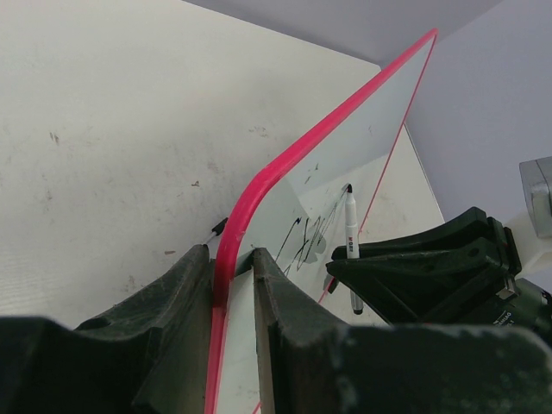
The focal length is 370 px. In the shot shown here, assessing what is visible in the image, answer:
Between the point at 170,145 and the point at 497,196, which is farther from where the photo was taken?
the point at 497,196

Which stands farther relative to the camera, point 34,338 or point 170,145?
point 170,145

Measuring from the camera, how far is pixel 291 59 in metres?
0.670

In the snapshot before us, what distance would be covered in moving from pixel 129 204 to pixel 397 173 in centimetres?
59.8

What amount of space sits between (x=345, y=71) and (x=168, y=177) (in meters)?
0.541

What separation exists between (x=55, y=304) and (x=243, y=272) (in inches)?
9.12

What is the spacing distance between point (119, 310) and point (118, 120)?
13.98 inches

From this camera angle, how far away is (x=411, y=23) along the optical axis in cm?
80.6

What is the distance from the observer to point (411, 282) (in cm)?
29.4

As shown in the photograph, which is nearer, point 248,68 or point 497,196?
point 248,68

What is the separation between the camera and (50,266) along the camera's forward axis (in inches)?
11.60

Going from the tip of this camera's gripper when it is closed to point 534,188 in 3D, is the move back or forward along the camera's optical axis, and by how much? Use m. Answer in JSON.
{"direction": "forward", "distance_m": 0.092}

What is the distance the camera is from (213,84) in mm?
509

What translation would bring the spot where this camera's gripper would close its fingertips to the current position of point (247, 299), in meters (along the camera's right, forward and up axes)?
(0.006, 0.006, -0.020)

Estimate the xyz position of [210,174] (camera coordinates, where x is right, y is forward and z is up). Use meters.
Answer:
(-0.080, 0.452, 0.039)

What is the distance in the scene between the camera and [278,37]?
66.8 centimetres

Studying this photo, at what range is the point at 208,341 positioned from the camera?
0.126m

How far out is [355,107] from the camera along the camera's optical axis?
0.663 ft

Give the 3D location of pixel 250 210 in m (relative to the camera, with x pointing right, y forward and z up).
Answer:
(-0.009, 0.123, -0.001)

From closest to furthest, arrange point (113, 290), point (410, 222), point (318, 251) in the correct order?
point (318, 251) < point (113, 290) < point (410, 222)

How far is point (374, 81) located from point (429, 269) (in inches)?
5.58

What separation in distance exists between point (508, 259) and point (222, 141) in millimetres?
337

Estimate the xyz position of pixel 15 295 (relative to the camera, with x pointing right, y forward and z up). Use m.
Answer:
(-0.203, 0.271, -0.069)

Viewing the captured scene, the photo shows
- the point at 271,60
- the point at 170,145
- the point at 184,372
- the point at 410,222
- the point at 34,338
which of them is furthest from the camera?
the point at 410,222

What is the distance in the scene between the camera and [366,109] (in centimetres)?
22.9

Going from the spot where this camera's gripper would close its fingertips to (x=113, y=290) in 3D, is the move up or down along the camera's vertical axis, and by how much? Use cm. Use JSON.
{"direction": "down", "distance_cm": 5.6}

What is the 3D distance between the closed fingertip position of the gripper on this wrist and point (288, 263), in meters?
0.061
